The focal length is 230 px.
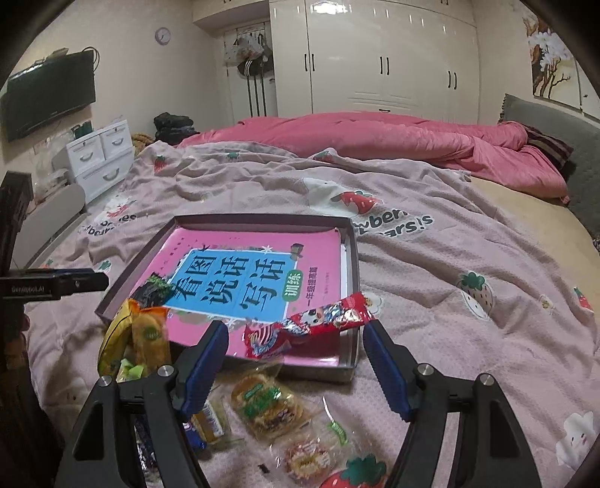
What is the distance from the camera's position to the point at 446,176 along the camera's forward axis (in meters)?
0.439

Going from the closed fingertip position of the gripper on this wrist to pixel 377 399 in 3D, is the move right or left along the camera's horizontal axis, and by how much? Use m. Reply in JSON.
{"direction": "right", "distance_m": 0.064}

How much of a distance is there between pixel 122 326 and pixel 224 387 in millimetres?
111

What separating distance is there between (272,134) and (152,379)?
0.754 metres

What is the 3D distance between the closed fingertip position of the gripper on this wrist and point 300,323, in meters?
0.065

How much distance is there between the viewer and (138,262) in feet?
0.930

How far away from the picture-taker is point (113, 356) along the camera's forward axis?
160 mm

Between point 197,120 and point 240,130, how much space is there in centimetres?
216.5

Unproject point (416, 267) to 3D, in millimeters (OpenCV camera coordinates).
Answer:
(151, 7, 266)

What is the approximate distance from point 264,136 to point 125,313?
667 mm

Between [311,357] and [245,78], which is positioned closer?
[311,357]

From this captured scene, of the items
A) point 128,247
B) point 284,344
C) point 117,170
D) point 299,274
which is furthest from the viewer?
point 117,170

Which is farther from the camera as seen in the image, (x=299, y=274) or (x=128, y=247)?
(x=128, y=247)

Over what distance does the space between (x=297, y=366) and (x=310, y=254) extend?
0.172 meters

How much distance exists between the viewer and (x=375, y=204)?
34.5 cm

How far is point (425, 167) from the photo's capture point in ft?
1.548

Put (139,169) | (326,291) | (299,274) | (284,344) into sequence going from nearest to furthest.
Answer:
(284,344)
(326,291)
(299,274)
(139,169)

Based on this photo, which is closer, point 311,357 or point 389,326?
point 311,357

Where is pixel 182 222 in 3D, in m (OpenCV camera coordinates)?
(-0.205, -0.070, 0.369)

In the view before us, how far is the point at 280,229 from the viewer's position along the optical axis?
35.2 cm

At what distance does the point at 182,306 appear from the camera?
0.247 meters

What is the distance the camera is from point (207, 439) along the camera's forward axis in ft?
0.417

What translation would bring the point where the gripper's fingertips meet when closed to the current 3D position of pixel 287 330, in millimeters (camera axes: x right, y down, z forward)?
(-9, 21, 59)

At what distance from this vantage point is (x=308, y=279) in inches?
10.81

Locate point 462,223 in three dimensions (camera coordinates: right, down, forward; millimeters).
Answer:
(289, -67, 323)

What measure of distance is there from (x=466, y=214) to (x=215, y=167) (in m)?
0.596

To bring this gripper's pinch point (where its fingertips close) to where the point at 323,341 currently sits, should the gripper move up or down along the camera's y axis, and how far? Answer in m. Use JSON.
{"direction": "down", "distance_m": 0.037}
